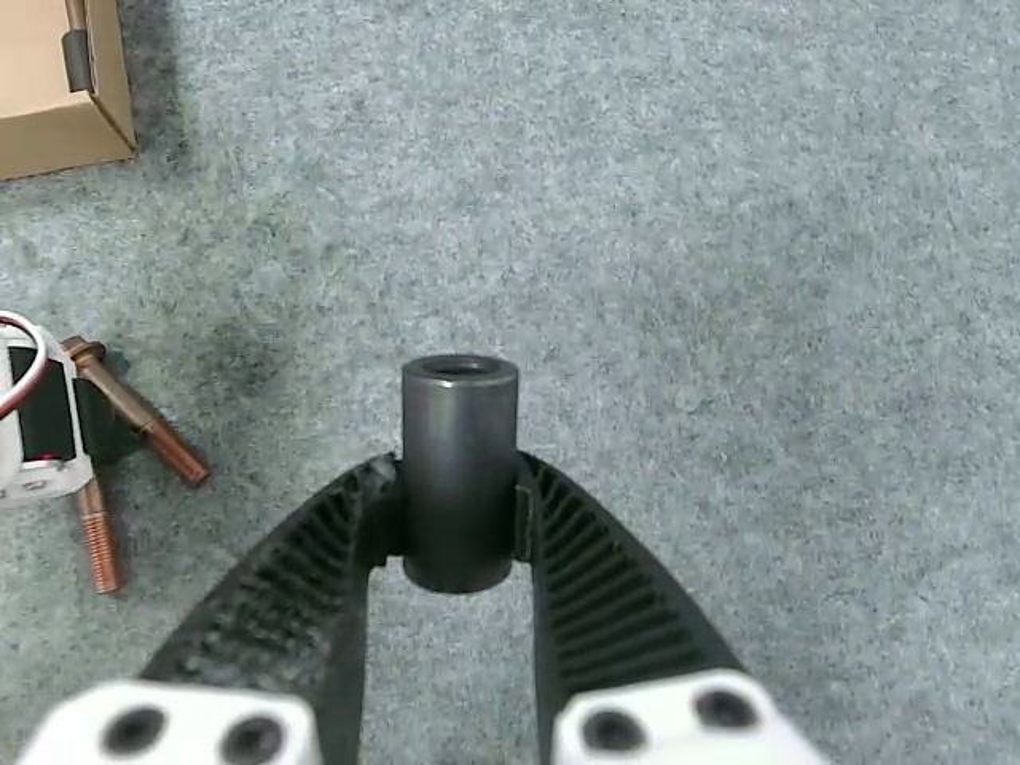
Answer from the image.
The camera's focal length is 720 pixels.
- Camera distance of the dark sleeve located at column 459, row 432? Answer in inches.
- 4.7 in
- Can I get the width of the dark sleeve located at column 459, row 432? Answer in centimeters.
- 2.0 cm
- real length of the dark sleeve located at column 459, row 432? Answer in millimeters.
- 42 mm
